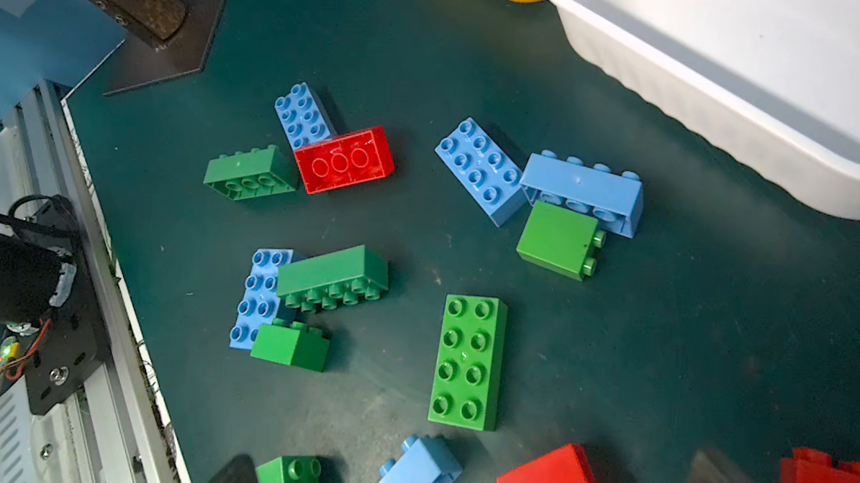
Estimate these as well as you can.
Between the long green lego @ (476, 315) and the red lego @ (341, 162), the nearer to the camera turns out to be the long green lego.
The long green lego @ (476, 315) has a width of 3.5 centimeters.
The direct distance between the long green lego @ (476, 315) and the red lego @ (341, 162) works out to 15.4 centimeters.
